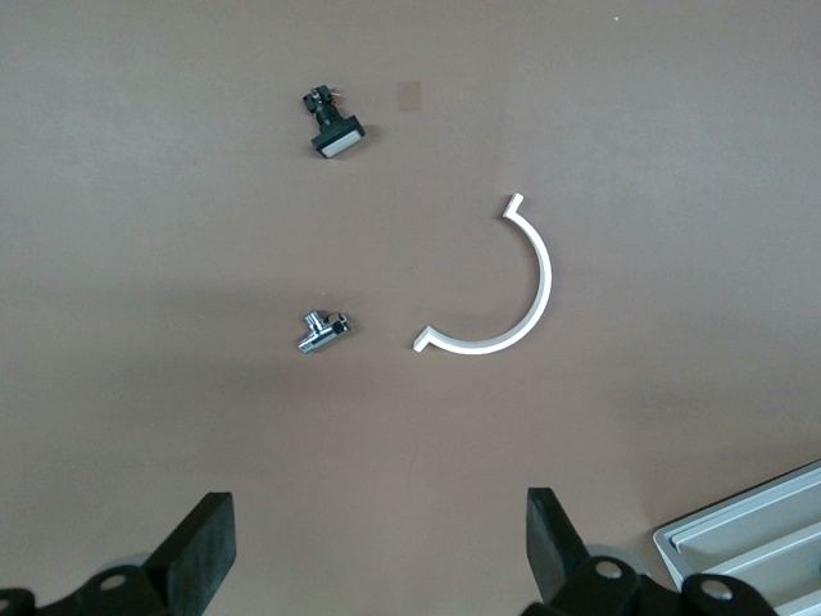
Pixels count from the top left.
Measure how far the white curved strip is from the gripper's fingertips. -> 37.0cm.
